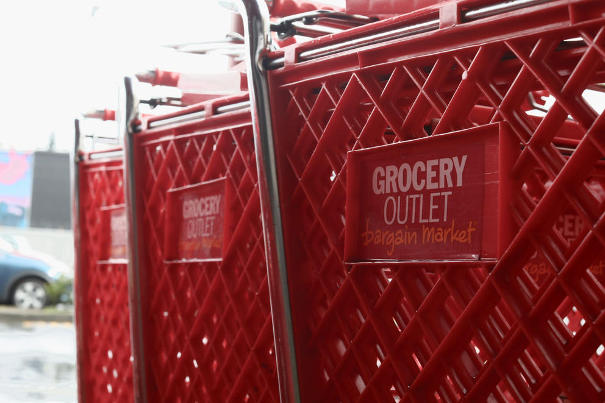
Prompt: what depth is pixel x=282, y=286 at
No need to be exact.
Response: 5 feet

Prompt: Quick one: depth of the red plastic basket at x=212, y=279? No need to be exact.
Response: 6 feet

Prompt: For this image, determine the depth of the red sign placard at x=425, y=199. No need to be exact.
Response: 5 feet

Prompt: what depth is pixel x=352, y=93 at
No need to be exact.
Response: 5 feet

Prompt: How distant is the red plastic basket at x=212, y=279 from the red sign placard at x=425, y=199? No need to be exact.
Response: 2 feet

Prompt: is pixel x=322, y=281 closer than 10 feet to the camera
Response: yes

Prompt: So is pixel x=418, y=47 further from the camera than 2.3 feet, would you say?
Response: yes

